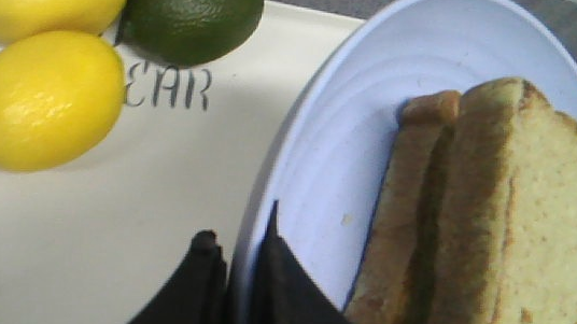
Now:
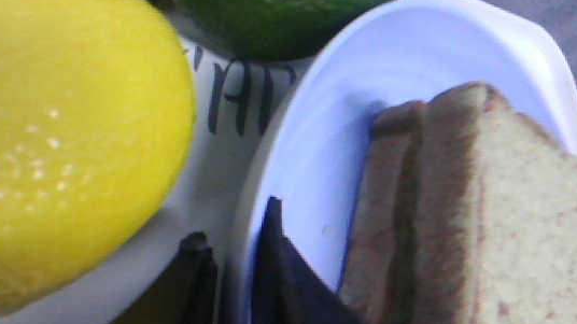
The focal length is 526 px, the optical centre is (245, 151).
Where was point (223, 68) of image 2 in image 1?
[161, 72]
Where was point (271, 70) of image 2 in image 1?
[194, 72]
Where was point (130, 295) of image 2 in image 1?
[109, 183]
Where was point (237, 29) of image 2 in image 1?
[161, 49]
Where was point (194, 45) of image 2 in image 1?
[143, 60]
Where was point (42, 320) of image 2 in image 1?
[65, 189]
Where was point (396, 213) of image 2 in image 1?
moved
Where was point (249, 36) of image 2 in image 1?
[168, 52]
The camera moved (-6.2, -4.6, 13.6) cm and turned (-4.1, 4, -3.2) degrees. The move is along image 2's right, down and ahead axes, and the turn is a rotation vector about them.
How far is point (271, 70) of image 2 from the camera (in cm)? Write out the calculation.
Match in image 1: (194, 72)
Lens distortion: small
Corrected for the turn = (194, 72) rotated by (4.1, -4, 3.2) degrees = (161, 28)
Shift in x = 161 - 271 = -110 px
Pixels from centre = 161 - 245 = -84 px
Depth = (focal length * move right - pixels from centre * move ahead) / shift = (526 * (-6.2) - (-84) * 13.6) / (-110) = (-3261.2 - (-1142.4)) / (-110) = -2118.8 / (-110) = 19.3 cm
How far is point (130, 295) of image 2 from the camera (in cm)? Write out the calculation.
Match in image 1: (109, 183)
Lens distortion: small
Corrected for the turn = (109, 183) rotated by (4.1, -4, 3.2) degrees = (69, 137)
Shift in y = 137 - 295 = -158 px
Pixels from centre = 137 - 151 = -14 px
Depth = (focal length * move down - pixels from centre * move ahead) / shift = (526 * (-4.6) - (-14) * 13.6) / (-158) = (-2419.6 - (-190.4)) / (-158) = -2229.2 / (-158) = 14.1 cm
